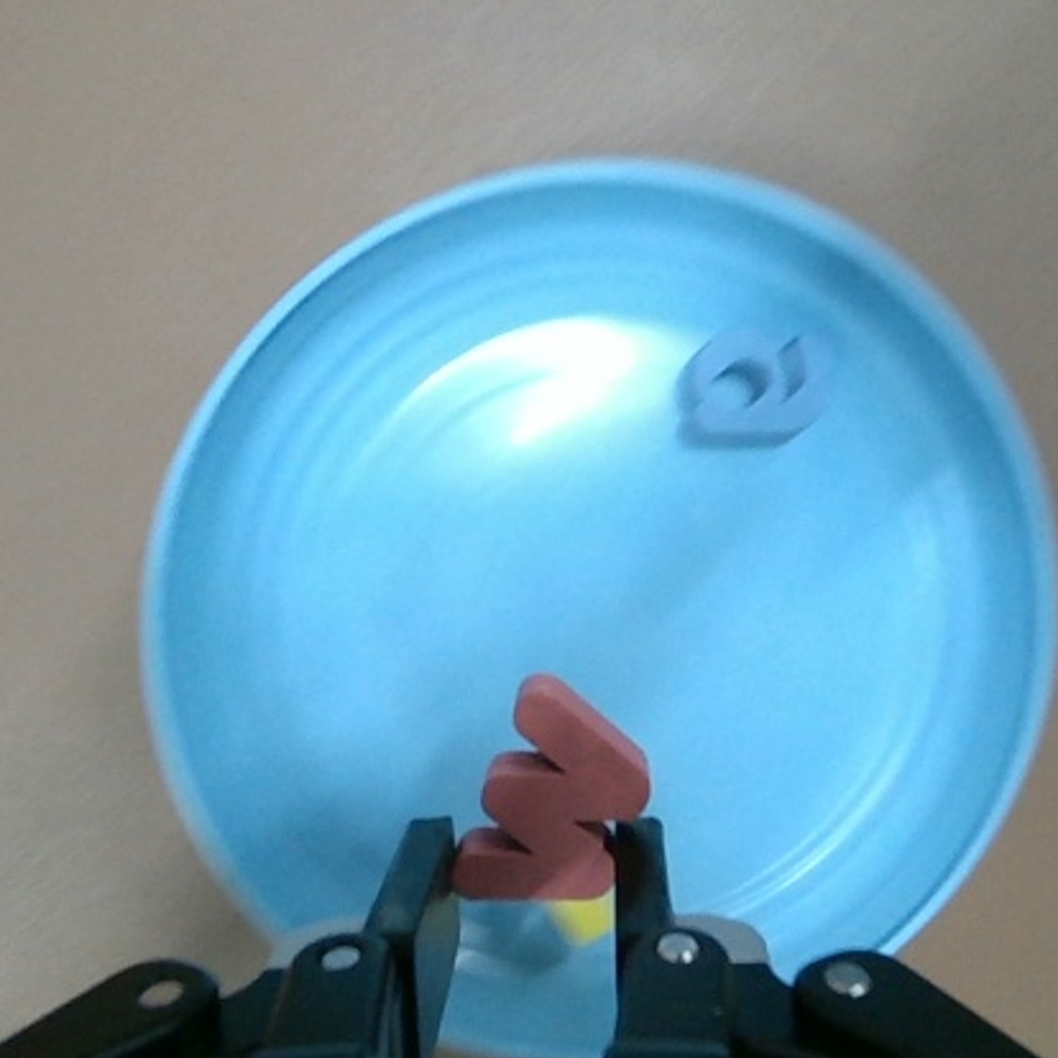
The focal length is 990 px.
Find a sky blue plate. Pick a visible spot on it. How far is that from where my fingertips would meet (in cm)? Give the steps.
Where the fingertips would meet: at (533, 867), depth ≈ 16.4 cm
Sky blue plate: at (338, 658), depth ≈ 23.0 cm
Forward = object depth − fingertip depth = 23.0 − 16.4 = 6.6 cm
Right of the fingertips ≈ -4.9 cm
Down from the fingertips ≈ -2.5 cm
Distance = √(forward² + right² + down²) = √(6.6² + (-4.9)² + (-2.5)²) = 8.6 cm
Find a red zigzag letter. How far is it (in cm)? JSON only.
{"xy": [550, 811], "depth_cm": 13.8}
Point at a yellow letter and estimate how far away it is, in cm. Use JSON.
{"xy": [591, 918], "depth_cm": 21.9}
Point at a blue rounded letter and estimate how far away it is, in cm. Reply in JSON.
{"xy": [752, 382], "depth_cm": 23.0}
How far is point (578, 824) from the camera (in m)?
0.139
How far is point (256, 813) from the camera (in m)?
0.217
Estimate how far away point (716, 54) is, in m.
0.230
